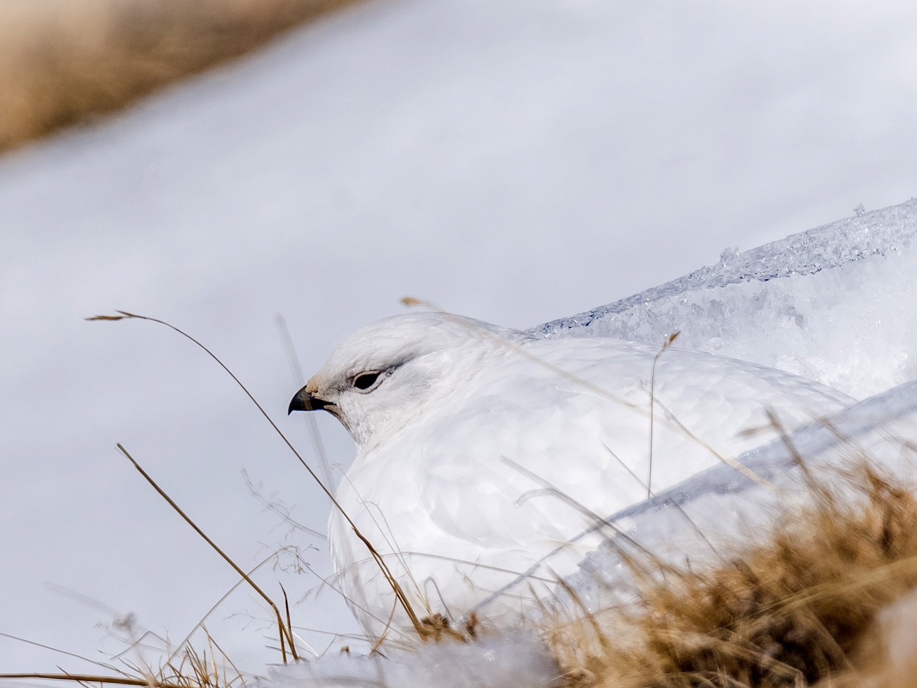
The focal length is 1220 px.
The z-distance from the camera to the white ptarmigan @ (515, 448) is 0.60 meters.
